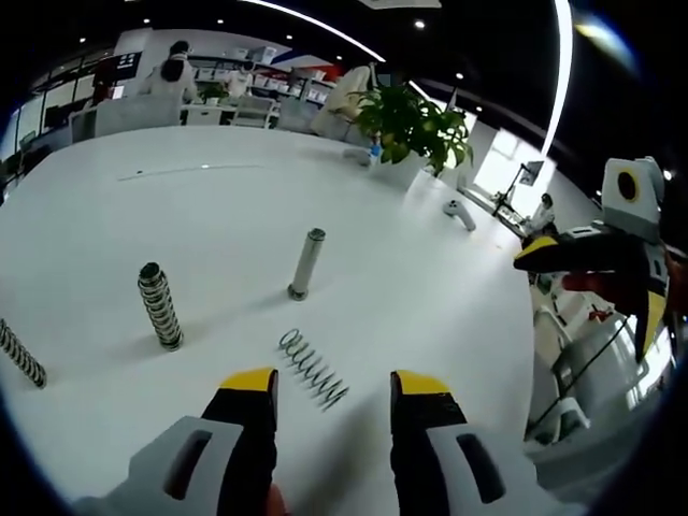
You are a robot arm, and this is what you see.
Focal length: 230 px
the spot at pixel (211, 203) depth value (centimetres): 24.2
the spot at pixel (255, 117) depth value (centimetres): 221.3
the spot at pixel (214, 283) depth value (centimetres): 15.7
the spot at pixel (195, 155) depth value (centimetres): 36.5
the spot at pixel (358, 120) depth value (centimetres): 63.9
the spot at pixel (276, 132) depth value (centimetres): 88.3
